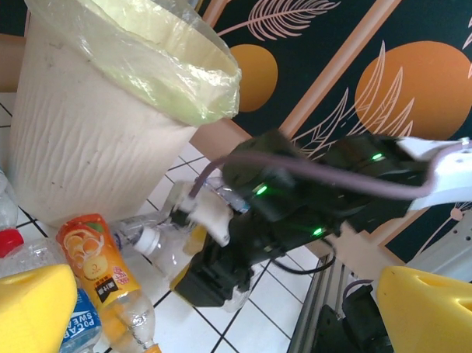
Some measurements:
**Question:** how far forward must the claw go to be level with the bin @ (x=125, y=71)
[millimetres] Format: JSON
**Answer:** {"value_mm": 241}

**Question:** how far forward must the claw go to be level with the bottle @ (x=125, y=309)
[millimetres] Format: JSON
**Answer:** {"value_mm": 170}

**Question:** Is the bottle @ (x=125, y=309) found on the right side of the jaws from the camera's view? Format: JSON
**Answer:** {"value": false}

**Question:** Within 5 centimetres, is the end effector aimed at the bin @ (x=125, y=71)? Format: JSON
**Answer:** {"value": false}

